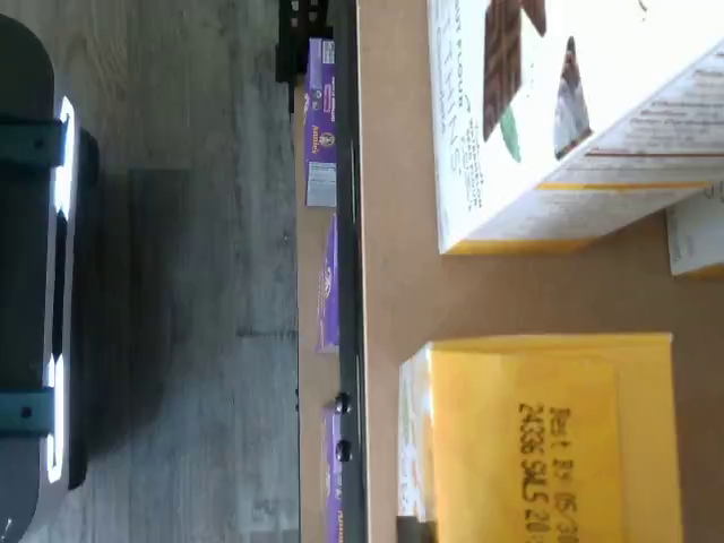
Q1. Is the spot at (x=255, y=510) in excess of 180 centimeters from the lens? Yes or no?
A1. No.

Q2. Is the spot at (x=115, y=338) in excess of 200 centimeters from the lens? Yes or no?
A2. No.

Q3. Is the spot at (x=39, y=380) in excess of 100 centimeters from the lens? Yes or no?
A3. No.

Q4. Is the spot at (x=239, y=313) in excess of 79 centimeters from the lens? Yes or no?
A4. Yes.

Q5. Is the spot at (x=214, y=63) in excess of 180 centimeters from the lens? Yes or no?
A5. No.

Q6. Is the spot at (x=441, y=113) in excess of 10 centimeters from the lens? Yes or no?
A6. Yes.

